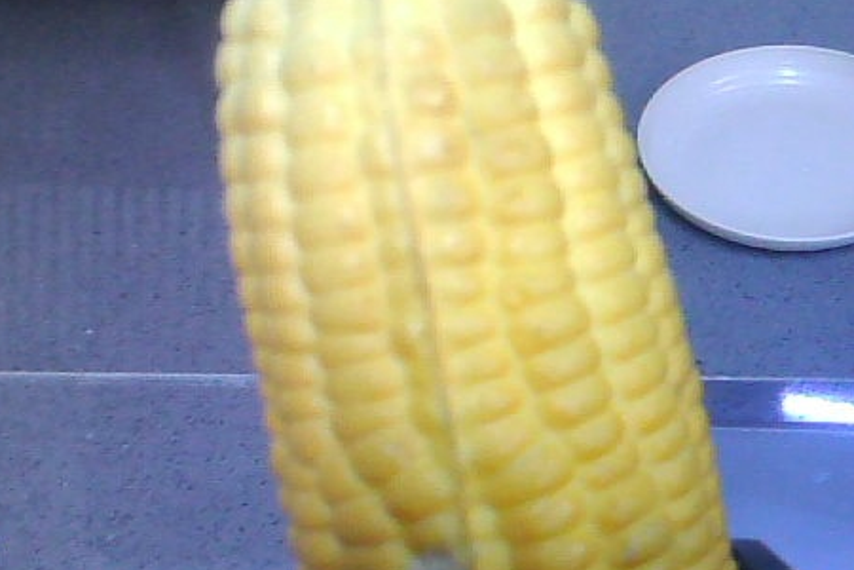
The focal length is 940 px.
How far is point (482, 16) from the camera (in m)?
0.09
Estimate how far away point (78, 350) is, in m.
0.58
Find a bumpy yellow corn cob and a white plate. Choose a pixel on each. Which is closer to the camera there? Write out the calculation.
Bumpy yellow corn cob: pixel (494, 462), depth: about 8.7 cm
White plate: pixel (780, 147), depth: about 66.7 cm
Depths: 8.7 < 66.7
Closer to the camera: bumpy yellow corn cob
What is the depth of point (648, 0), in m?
0.80
